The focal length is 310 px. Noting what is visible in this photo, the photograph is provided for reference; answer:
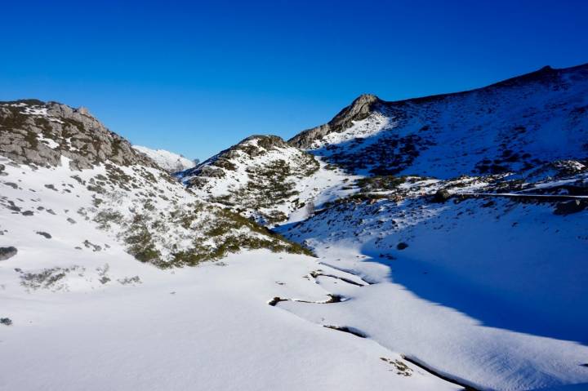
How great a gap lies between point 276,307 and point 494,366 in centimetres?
997

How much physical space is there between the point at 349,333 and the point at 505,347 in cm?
650

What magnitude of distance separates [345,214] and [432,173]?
40274mm

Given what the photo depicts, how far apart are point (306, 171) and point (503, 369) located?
6846 cm

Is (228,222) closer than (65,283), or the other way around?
(65,283)

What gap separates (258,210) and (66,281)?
40991 mm

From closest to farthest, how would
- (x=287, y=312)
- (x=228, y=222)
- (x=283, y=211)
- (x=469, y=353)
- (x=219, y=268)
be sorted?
(x=469, y=353)
(x=287, y=312)
(x=219, y=268)
(x=228, y=222)
(x=283, y=211)

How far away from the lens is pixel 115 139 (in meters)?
32.7

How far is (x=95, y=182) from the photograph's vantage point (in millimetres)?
25031

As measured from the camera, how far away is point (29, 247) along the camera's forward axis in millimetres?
15336

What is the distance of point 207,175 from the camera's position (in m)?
69.2

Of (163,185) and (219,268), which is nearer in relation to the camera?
(219,268)

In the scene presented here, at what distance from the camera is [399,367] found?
1184 centimetres

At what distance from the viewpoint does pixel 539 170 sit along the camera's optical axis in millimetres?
40625

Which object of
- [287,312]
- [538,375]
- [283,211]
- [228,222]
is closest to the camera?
[538,375]

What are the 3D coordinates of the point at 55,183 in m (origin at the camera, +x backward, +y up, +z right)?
(-22.45, 0.88, -17.16)

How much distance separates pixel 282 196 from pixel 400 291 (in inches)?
1708

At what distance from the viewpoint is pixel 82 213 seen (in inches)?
832

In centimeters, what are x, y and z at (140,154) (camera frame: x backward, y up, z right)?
(-3650, 477, -1788)

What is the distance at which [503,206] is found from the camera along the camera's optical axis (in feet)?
93.0

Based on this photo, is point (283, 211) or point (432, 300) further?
point (283, 211)

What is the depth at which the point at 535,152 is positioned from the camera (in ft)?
247

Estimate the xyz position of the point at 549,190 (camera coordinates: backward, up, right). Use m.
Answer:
(-28.83, 0.45, 23.54)
